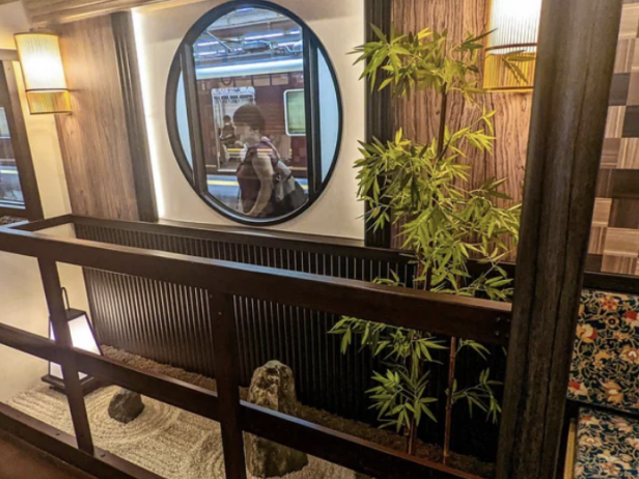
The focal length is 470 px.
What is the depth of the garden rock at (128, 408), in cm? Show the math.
Edges: (110, 400), (142, 413)
Real size ≈ 21.4 cm
Size in pixels = √((142 - 110)² + (413 - 400)²) = 35 px
Depth = focal length · real size / size in pixels = 470 · 21.4 / 35 = 287.4 cm
